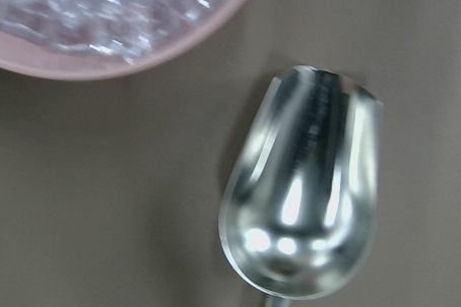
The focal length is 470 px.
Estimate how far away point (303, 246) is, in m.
0.301
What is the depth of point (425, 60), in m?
0.312
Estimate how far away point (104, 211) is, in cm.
32.9
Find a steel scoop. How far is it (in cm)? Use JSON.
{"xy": [300, 198], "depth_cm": 30.0}
